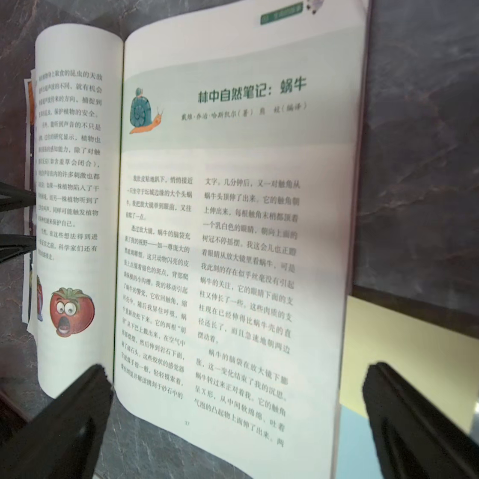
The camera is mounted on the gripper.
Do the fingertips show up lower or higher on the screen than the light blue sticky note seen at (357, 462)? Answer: In the picture, the fingertips appear higher than the light blue sticky note seen at (357, 462).
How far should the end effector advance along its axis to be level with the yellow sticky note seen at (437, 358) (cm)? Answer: 2.7 centimetres along the approach axis.
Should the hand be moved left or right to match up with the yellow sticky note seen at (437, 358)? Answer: It's right for the yellow sticky note seen at (437, 358).
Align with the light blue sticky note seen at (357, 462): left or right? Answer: Right!
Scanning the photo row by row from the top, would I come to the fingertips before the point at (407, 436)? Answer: Yes.
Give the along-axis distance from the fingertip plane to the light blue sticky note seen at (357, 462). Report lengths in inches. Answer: The light blue sticky note seen at (357, 462): 0.7 inches.
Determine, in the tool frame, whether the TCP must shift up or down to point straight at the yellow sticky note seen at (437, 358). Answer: In gripper coordinates, pointing straight at the yellow sticky note seen at (437, 358) requires the gripper to move down.
